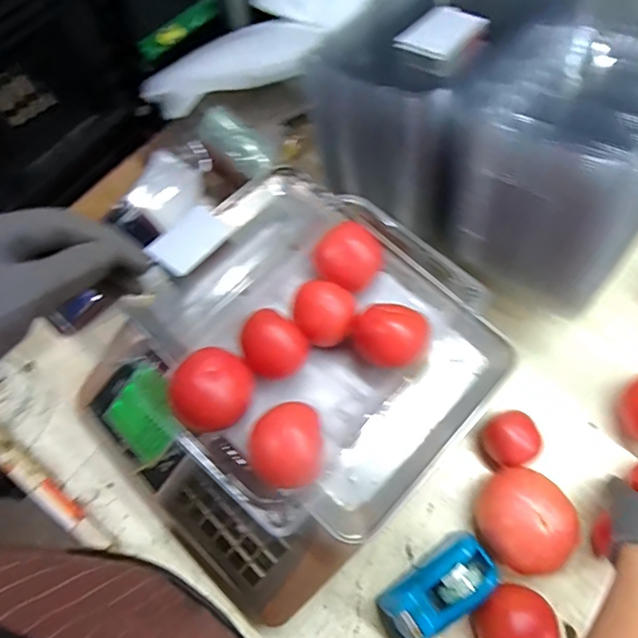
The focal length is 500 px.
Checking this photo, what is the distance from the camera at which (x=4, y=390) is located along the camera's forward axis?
1.870 feet

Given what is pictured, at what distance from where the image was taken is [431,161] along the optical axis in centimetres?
51.7

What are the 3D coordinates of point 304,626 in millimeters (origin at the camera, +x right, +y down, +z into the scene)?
(-14, 303, 488)

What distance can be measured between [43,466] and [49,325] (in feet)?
0.53

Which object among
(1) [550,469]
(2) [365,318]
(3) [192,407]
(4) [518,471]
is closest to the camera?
(3) [192,407]

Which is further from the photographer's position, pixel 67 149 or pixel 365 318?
pixel 67 149

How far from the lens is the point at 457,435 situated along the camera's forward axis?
433mm

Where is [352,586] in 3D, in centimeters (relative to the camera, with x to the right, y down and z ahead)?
(3.4, 27.1, 50.1)

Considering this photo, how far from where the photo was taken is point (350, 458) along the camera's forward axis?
439mm

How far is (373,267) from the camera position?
46.9 cm

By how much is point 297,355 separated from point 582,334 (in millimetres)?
411

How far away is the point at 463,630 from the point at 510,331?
0.33 m

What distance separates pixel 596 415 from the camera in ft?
1.86

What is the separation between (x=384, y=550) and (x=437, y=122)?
0.43 metres

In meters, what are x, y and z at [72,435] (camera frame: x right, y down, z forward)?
(-0.278, 0.131, 0.557)

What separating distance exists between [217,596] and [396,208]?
46.6cm

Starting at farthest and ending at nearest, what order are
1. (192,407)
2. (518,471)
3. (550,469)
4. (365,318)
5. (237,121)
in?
(237,121)
(550,469)
(518,471)
(365,318)
(192,407)

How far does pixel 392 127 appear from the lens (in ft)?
1.66

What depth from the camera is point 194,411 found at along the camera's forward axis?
0.39 metres

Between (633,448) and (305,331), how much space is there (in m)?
0.39

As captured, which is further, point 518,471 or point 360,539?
point 518,471

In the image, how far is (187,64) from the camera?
0.61 m

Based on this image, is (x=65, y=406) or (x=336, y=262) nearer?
(x=336, y=262)
